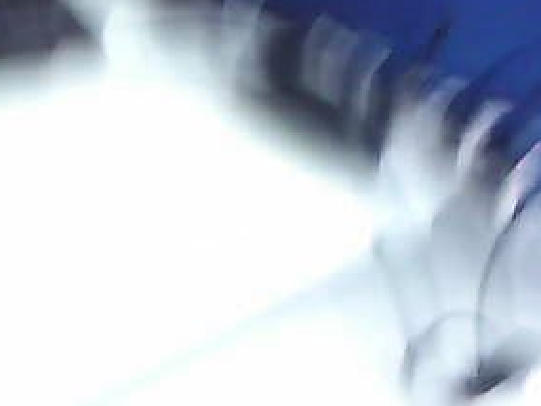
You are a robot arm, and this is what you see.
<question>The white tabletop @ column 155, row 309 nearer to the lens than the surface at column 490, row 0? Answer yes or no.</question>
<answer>yes</answer>
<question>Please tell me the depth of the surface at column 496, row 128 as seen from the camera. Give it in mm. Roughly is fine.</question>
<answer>672</answer>
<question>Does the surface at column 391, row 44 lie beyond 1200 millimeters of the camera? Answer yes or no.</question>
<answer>no</answer>
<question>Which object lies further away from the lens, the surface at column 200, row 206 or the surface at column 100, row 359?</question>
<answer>surface at column 200, row 206</answer>
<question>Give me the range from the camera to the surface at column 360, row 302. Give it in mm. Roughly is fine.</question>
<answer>503</answer>
